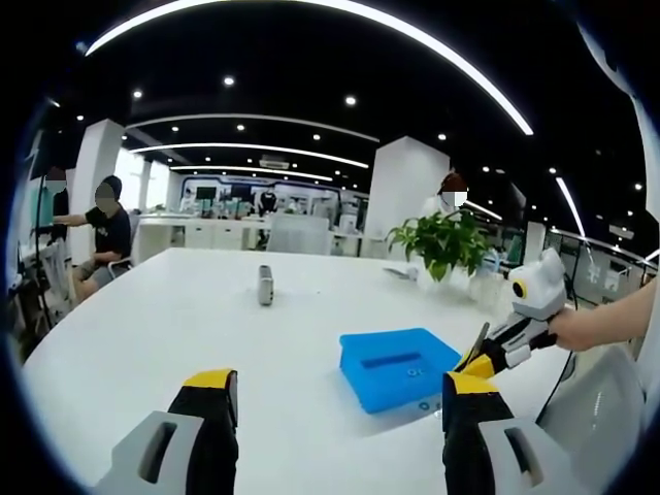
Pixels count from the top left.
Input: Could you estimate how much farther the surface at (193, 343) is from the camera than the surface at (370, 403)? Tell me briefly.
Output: Roughly 6.6 cm.
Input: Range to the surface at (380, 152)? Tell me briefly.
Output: It's 360.6 cm away.
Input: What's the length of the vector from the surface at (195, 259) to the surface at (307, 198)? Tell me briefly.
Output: Around 445.7 cm, point to point.
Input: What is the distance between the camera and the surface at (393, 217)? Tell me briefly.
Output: Roughly 308.6 cm from the viewpoint.
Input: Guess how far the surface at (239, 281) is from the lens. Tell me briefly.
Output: About 61.4 cm from the camera.
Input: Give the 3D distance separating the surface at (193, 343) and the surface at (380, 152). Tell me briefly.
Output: Around 415.5 cm, point to point.
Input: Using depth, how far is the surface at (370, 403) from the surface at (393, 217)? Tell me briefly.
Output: I get 309.7 cm.
